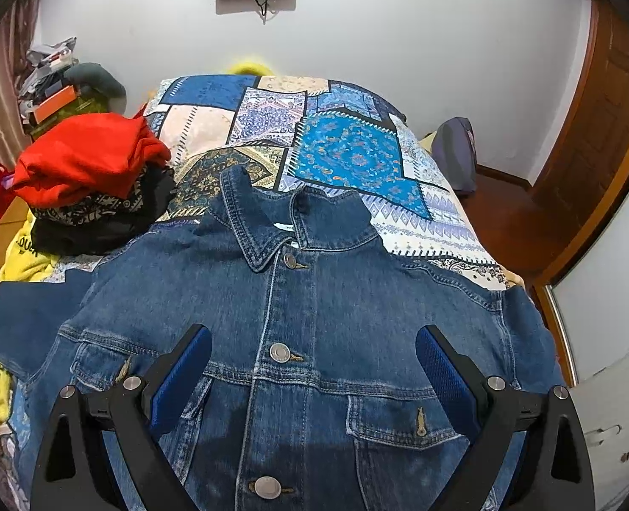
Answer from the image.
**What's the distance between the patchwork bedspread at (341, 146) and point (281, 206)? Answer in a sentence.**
The distance is about 25.4 centimeters.

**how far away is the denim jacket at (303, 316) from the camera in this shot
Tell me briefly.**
21.7 centimeters from the camera.

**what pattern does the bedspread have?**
patchwork of floral and ornate prints

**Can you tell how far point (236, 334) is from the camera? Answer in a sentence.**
That's 19.1 centimeters.

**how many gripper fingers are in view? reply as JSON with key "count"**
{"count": 2}

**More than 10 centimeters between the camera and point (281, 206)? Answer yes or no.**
yes

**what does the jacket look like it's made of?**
blue denim

